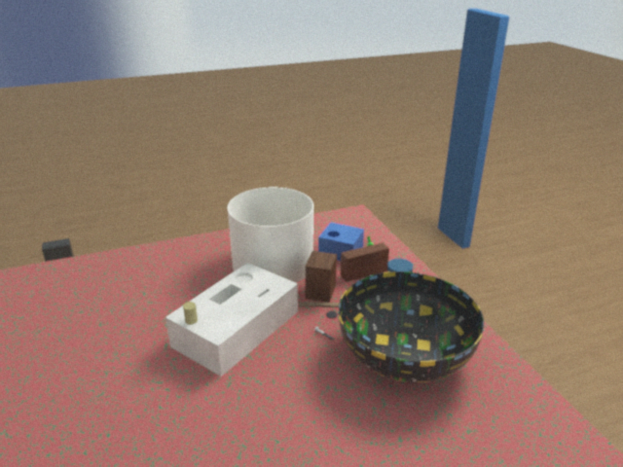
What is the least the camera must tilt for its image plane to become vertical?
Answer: ~30 deg.
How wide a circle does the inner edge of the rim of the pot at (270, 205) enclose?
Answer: ~15.1 centimeters.
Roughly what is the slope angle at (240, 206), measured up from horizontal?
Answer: ~90 deg.
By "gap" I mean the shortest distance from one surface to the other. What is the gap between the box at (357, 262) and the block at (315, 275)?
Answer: ~2.3 centimeters.
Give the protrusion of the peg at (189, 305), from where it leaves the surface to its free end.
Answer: ~2.8 centimeters.
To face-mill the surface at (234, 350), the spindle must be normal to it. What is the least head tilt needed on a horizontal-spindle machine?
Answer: ~0 deg.
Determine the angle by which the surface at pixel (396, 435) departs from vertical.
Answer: ~90 deg.
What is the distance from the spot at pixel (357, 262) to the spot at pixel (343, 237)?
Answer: ~8.1 centimeters.
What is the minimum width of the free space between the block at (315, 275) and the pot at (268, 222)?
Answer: ~1.9 centimeters.
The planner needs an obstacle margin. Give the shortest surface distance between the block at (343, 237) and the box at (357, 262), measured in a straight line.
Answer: ~2.7 centimeters.
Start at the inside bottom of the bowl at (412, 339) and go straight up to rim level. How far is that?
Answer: ~7.8 centimeters.
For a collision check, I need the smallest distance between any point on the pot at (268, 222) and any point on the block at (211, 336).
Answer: ~1.4 centimeters.
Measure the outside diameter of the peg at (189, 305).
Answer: ~1.9 centimeters.
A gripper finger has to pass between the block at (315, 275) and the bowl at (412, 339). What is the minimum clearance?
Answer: ~6.7 centimeters.
